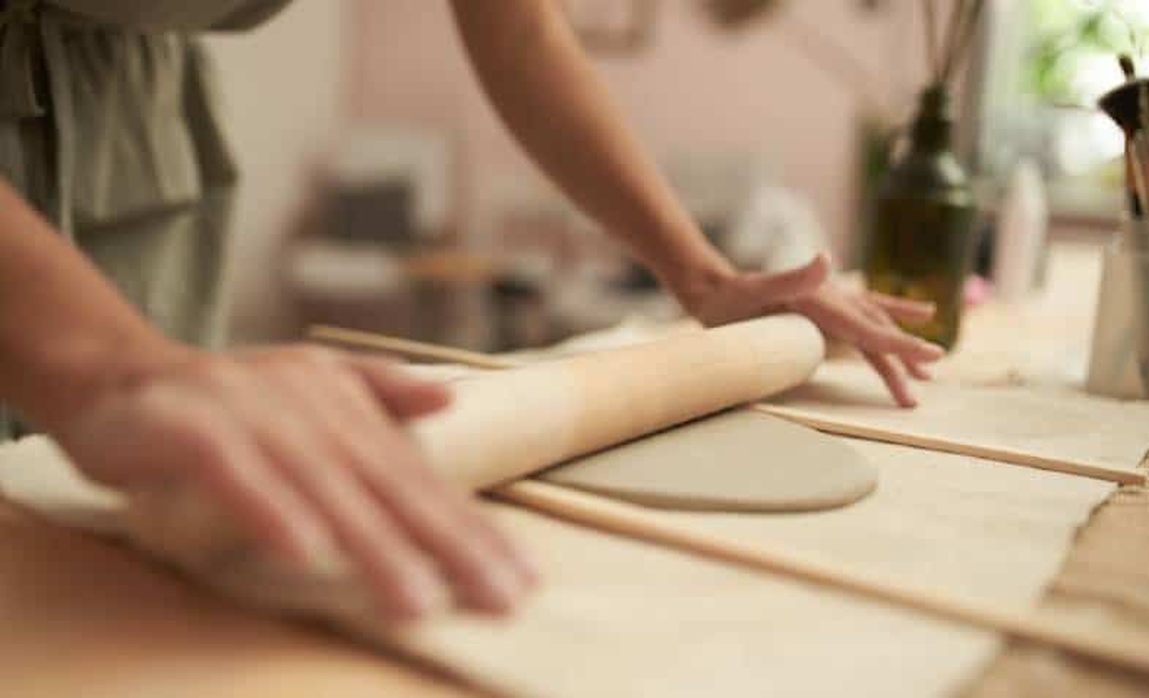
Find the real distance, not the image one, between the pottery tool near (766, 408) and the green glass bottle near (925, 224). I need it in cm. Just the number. 29.0
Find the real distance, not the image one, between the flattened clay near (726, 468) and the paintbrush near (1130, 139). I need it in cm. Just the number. 37.5
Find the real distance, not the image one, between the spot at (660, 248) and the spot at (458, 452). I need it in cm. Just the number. 35.1
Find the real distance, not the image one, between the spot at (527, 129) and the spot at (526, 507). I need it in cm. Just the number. 36.3
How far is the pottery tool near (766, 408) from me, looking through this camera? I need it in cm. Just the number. 86.6
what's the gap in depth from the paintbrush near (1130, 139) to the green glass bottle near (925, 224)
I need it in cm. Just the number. 14.5
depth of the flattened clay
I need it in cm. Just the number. 74.5
